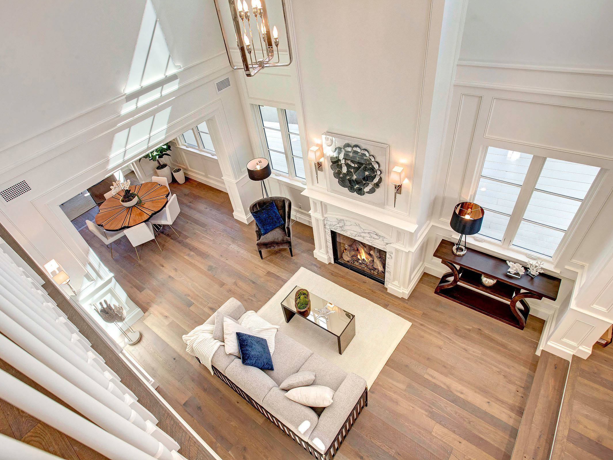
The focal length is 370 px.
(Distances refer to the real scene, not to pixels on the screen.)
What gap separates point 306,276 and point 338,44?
3.30m

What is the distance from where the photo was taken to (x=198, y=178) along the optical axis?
837cm

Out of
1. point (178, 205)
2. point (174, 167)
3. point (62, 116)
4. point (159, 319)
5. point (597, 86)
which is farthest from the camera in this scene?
point (174, 167)

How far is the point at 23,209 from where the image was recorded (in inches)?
154

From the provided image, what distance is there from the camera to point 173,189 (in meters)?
8.30

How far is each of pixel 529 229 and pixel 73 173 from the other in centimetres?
524

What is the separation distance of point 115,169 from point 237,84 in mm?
2354

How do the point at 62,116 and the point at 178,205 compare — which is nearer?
the point at 62,116

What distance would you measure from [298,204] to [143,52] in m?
3.33

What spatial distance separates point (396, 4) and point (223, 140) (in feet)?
11.7

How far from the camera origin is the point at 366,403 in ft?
13.7

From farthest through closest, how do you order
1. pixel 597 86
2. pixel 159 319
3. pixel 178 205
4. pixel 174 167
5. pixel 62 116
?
pixel 174 167, pixel 178 205, pixel 159 319, pixel 62 116, pixel 597 86

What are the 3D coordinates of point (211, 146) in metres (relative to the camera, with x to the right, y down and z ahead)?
(-1.92, -1.69, 7.48)

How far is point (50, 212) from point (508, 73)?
16.2 feet

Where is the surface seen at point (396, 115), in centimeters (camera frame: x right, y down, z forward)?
(90, -115, 378)

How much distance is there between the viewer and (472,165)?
4157mm

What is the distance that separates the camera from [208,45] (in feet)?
17.0

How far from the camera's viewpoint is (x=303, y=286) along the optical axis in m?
5.65

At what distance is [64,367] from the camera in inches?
29.2

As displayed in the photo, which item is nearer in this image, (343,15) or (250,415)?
(343,15)

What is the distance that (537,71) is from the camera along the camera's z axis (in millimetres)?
3299

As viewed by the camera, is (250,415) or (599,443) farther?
(250,415)

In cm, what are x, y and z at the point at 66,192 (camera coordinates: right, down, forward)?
(-278, -43, 424)
